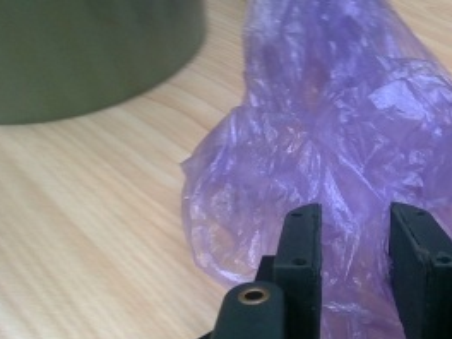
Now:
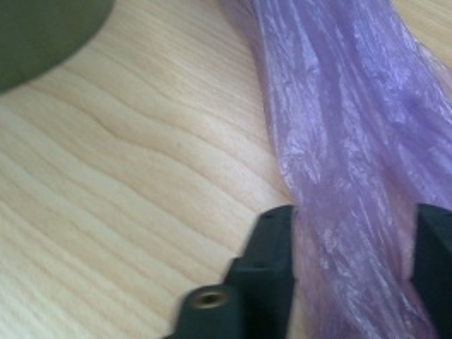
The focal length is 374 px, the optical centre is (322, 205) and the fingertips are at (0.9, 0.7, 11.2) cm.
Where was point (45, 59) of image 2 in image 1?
[156, 76]
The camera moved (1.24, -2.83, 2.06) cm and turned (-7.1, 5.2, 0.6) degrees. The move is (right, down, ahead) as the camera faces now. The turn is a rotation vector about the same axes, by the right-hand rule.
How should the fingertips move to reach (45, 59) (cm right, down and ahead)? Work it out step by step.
Same point in image 1: (156, 76)
Lens distortion: small
Corrected for the turn = (156, 76) rotated by (7.1, -5.2, -0.6) degrees = (101, 16)
Parallax in x = 101 - 45 = 56 px
Pixels from centre = 101 - 322 = -221 px
Depth = (focal length · move right - pixels from centre · move ahead) / parallax = (374 · 1.24 - (-221) · 2.06) / 56 = (463.76 - (-455.26)) / 56 = 919.02 / 56 = 16.4 cm
Right of the camera ≈ -12.3 cm
Down from the camera ≈ -6.5 cm
From the fingertips = (right, down, depth) - fingertips = (-12.3, -6.5, 16.4) - (0.9, 0.7, 11.2) = (-13.2, -7.2, 5.2) cm
Would the fingertips close on that exact spot? no
